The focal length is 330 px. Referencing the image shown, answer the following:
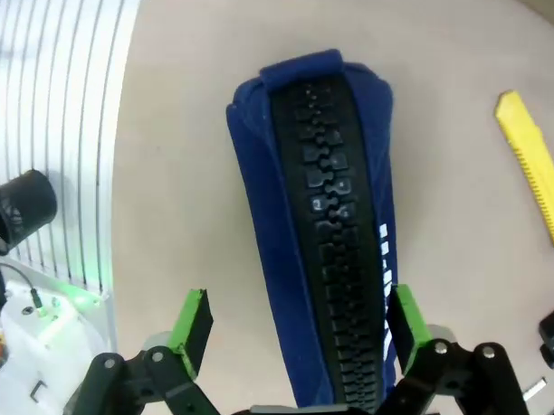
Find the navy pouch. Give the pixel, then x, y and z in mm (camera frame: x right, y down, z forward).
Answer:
(322, 214), at (15, 2, 108)

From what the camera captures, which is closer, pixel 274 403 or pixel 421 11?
pixel 421 11

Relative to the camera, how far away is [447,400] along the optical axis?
259mm

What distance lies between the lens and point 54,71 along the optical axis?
31.0 cm

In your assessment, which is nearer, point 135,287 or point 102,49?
point 135,287

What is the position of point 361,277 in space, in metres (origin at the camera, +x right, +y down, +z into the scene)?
(0.031, 0.025, 0.114)

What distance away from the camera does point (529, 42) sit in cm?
14.3

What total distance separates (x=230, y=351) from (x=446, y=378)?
0.201 m

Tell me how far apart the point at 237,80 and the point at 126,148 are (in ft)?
0.278

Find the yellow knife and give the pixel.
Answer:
[535, 168]

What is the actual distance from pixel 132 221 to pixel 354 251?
164mm

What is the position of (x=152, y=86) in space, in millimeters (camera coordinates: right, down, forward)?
(-75, -73, 178)

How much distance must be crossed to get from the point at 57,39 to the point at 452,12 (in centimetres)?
40.7

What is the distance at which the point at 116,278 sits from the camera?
23.3cm

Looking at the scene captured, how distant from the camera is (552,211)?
171mm

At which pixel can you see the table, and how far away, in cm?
(186, 123), 18.5 cm

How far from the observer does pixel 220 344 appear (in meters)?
0.247

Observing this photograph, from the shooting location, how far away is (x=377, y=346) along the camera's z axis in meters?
0.127

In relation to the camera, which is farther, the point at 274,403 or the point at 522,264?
the point at 274,403

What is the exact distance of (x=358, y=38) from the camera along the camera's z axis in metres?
0.159
